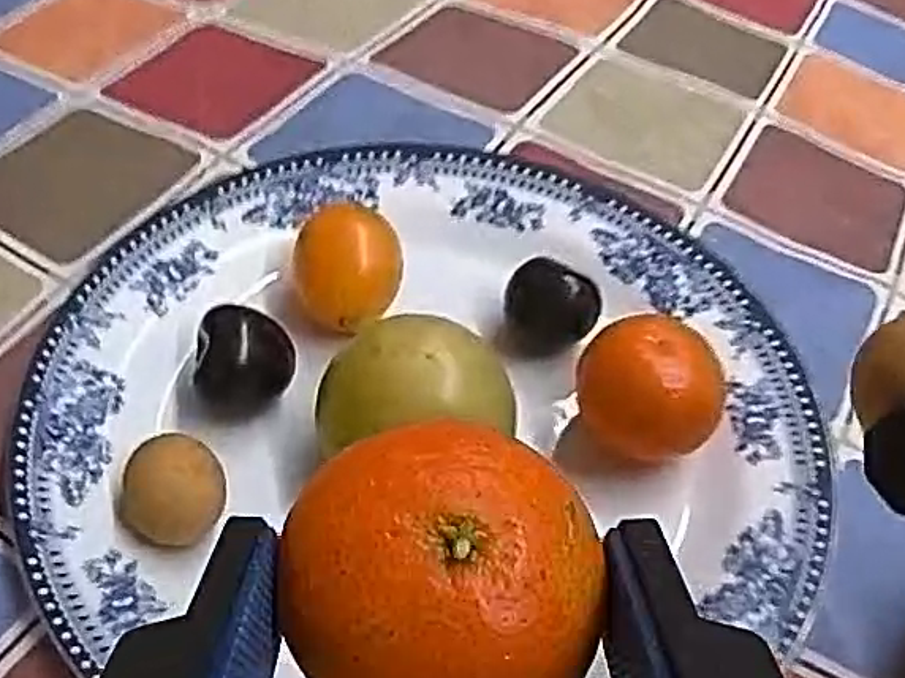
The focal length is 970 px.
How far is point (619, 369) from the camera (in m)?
0.24
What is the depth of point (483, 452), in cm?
11.1
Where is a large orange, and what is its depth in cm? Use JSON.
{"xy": [445, 601], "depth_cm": 9.8}
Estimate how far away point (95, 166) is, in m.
0.33
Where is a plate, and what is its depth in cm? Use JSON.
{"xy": [73, 474], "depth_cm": 22.9}
